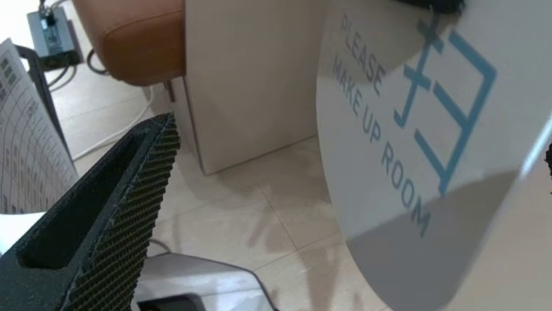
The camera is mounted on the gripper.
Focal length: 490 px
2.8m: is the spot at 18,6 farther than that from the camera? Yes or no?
no
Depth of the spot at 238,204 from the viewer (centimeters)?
roughly 110.8cm
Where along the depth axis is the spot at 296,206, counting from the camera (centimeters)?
roughly 110.5cm
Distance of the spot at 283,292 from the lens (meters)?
roughly 0.971m
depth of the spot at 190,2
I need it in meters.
roughly 0.851m
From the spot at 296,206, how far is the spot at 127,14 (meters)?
roughly 0.528m
